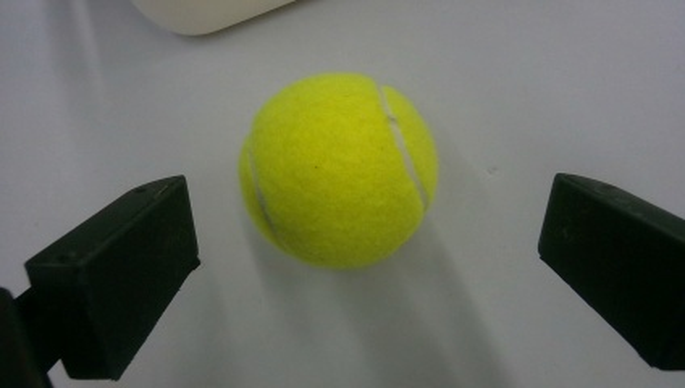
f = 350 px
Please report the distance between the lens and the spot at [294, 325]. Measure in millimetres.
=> Approx. 137 millimetres
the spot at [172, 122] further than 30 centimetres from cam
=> No
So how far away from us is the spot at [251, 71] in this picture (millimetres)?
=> Approx. 184 millimetres
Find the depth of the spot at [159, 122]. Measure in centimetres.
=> Approx. 17.5 centimetres
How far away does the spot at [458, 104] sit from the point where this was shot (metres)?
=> Approx. 0.171 metres
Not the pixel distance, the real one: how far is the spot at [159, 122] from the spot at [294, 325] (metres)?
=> Approx. 0.120 metres
